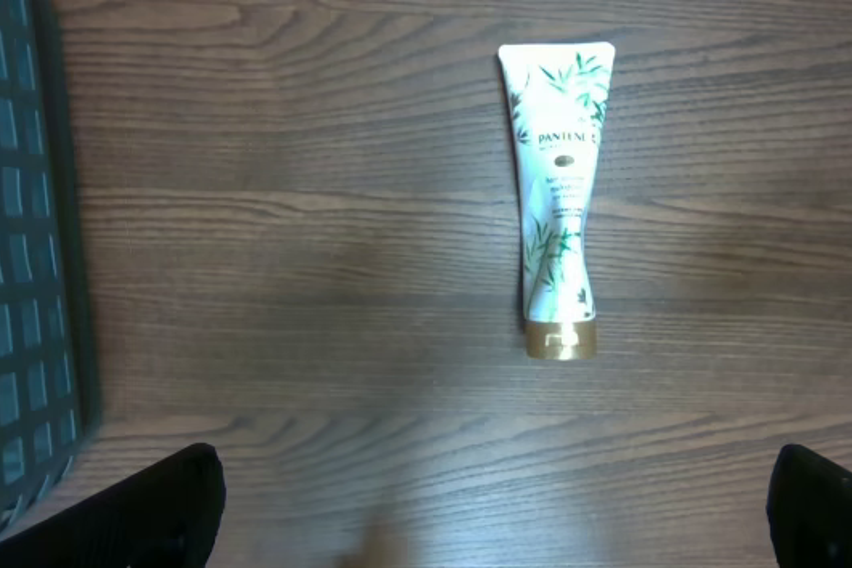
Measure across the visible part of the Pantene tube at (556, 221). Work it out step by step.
Real size ~ 20.9 cm
Edges: (556, 45), (556, 358)
Apparent size = 358 - 45 = 313 px
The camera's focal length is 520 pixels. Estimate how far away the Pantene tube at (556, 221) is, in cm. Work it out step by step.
Distance from the camera = focal length * real size / apparent size = 520 * 20.9 / 313 = 34.7 cm
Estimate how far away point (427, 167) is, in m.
0.368
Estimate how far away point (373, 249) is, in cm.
37.1
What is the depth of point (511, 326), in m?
0.384
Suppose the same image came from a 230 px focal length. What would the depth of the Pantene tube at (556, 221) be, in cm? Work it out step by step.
Distance from the camera = focal length * real size / apparent size = 230 * 20.9 / 313 = 15.4 cm
